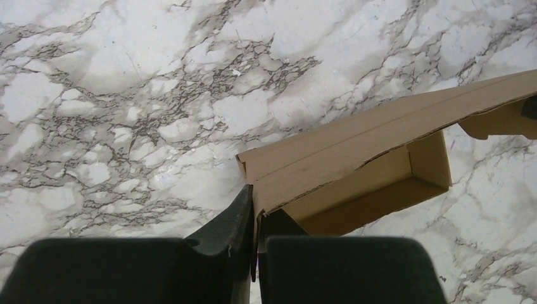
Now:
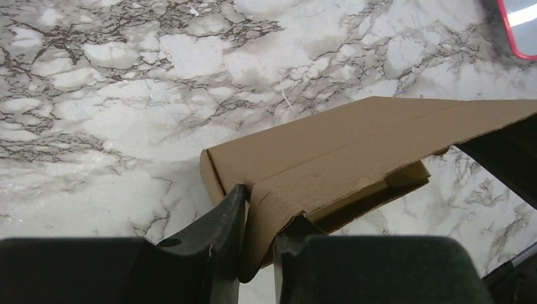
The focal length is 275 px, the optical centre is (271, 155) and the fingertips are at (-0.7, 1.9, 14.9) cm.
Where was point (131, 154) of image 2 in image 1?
[208, 207]
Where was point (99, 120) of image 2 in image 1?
[180, 185]
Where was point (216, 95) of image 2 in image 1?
[267, 143]
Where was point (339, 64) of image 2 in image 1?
[385, 80]
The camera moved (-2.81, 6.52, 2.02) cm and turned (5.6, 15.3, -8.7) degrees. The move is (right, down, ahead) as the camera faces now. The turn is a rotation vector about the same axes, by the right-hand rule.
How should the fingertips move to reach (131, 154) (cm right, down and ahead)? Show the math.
In image 1: (208, 207)
Lens distortion: small
With the camera's turn undone = (208, 207) rotated by (-5.6, -15.3, 8.7) degrees = (110, 225)
Shift in y = 225 − 154 = 71 px
Pixels from centre = 225 − 155 = 70 px
Depth = (focal length × move down − pixels from centre × move ahead) / shift = (275 × 6.52 − 70 × 2.02) / 71 = (1793 − 141.4) / 71 = 1651.6 / 71 = 23.3 cm
Right of the camera = (x − centre x) × depth / focal length = (131 − 271) × 23.3 / 275 = -11.9 cm
Down from the camera = (y − centre y) × depth / focal length = (154 − 155) × 23.3 / 275 = -0.1 cm
Offset = (right, down, depth) − fingertips = (-11.9, -0.1, 23.3) − (-0.7, 1.9, 14.9) = (-11.2, -2.0, 8.4) cm
Between the fingers? no
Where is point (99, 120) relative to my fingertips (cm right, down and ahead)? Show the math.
In image 1: (180, 185)
Lens distortion: small
With the camera's turn undone = (180, 185) rotated by (-5.6, -15.3, 8.7) degrees = (80, 196)
Shift in y = 196 − 120 = 76 px
Pixels from centre = 196 − 155 = 41 px
Depth = (focal length × move down − pixels from centre × move ahead) / shift = (275 × 6.52 − 41 × 2.02) / 76 = (1793 − 82.82) / 76 = 1710.18 / 76 = 22.5 cm
Right of the camera = (x − centre x) × depth / focal length = (99 − 271) × 22.5 / 275 = -14.1 cm
Down from the camera = (y − centre y) × depth / focal length = (120 − 155) × 22.5 / 275 = -2.9 cm
Offset = (right, down, depth) − fingertips = (-14.1, -2.9, 22.5) − (-0.7, 1.9, 14.9) = (-13.4, -4.8, 7.6) cm
Between the fingers? no
